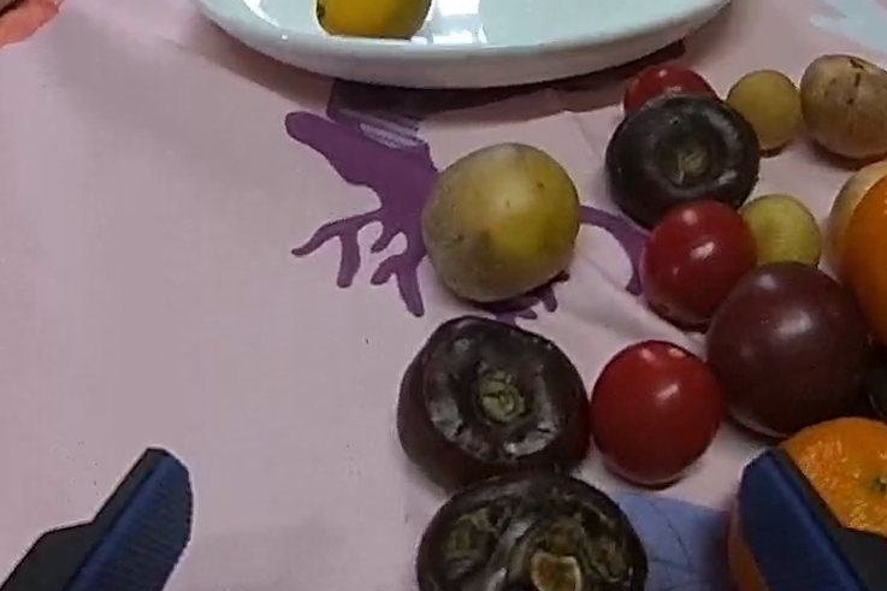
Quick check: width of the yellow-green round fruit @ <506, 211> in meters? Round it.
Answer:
0.04
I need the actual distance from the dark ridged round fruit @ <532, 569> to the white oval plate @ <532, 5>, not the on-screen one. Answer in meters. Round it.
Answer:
0.23
